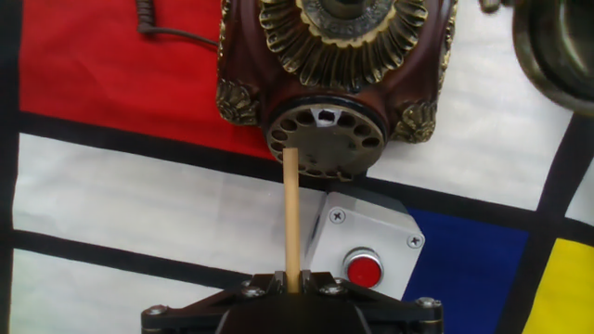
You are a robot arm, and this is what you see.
Prompt: Let me know the depth of point (154,36).
A) 6.4 inches
B) 9.6 inches
C) 14.4 inches
D) 4.2 inches
Response: C)

Prompt: At what distance from the camera does point (79,193) appear?
A) 34.0 inches
B) 73.3 inches
C) 15.8 inches
Response: C)

Prompt: How far does the camera sit from point (457,135)?
A) 8.3 inches
B) 14.7 inches
C) 4.7 inches
Response: B)

Prompt: Please determine whether point (42,115) is closer to the camera than point (232,78).
A) No
B) Yes
Response: A)

